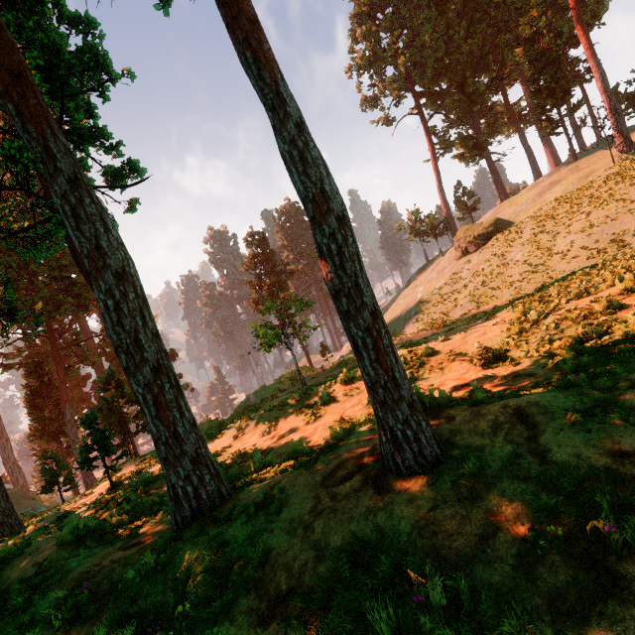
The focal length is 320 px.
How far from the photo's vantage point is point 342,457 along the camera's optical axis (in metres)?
5.80

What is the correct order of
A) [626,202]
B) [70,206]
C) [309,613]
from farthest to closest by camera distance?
[626,202] → [70,206] → [309,613]

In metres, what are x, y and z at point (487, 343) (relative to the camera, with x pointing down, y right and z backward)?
(0.90, 5.81, -10.84)

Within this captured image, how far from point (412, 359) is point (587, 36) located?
38506 mm

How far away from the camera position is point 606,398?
14.8 ft

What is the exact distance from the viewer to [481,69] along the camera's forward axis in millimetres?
49031

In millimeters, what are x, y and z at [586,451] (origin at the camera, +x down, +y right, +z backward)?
(1623, 3251, -3832)

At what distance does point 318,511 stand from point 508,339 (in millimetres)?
8252

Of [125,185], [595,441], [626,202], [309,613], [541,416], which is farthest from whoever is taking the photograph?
[626,202]

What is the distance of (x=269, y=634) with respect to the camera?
327 cm

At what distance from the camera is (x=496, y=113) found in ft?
175

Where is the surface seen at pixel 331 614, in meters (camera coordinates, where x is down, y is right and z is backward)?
(2.97, 0.14, -3.18)

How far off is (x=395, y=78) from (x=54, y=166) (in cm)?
5263

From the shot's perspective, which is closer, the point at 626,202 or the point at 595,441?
the point at 595,441

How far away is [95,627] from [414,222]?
59212 millimetres

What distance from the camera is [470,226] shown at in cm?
3619

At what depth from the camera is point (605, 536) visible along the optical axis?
112 inches

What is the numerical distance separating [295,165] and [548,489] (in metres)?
5.08

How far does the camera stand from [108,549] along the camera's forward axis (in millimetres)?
6105

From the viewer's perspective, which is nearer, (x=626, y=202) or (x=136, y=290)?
(x=136, y=290)

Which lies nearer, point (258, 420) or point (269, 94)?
point (269, 94)

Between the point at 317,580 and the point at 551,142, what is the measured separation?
77.9 m

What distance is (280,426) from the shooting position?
487 inches
